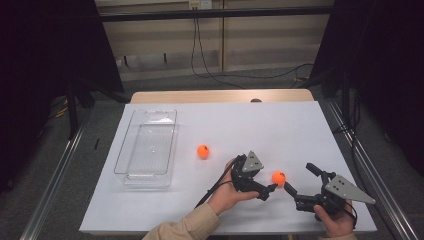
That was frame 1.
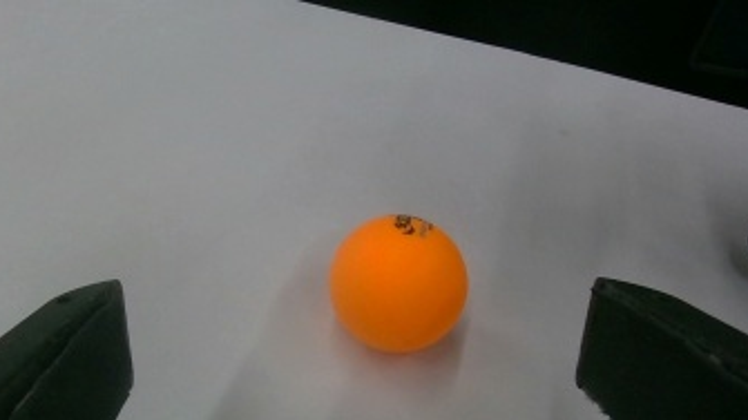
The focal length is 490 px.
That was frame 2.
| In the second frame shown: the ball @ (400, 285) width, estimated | 3.8 centimetres |
